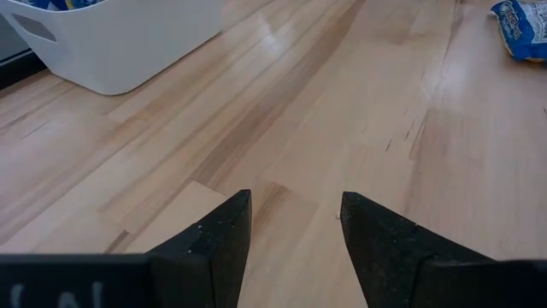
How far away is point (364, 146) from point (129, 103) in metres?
0.216

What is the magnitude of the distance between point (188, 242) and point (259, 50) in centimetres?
29.3

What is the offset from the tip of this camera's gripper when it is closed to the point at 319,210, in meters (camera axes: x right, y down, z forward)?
(0.018, 0.016, 0.068)

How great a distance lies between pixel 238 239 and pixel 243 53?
10.89 inches

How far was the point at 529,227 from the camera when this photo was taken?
16.7 centimetres

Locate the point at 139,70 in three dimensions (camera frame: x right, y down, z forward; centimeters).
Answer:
(-13.4, -8.5, 27.0)

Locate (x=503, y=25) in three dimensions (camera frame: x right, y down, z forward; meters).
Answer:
(0.270, -0.156, 0.325)

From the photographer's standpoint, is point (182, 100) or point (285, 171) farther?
point (182, 100)

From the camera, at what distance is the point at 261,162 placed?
20.6cm

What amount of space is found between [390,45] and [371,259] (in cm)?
30.6

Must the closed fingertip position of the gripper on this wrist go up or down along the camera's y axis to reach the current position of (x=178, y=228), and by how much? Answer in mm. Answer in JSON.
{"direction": "down", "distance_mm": 25}

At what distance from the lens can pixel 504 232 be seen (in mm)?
165

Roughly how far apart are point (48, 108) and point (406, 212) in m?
0.319

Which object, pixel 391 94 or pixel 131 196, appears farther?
pixel 391 94

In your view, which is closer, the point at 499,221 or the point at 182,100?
the point at 499,221

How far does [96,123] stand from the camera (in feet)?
0.791

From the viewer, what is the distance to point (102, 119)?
244 millimetres

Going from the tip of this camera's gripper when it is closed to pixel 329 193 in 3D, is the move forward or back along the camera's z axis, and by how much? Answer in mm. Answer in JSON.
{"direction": "forward", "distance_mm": 77}

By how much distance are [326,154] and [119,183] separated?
0.501 feet

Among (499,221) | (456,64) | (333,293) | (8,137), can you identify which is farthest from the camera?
(456,64)

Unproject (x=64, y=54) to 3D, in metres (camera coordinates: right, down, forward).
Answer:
(-0.193, -0.093, 0.250)

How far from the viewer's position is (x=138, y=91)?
271mm

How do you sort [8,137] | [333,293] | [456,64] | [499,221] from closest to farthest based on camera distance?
[333,293] < [499,221] < [8,137] < [456,64]

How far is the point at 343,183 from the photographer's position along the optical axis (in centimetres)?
19.2

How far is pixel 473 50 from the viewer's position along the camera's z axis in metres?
0.309

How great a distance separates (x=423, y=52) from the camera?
0.308 meters

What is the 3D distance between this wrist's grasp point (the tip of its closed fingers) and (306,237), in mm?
64
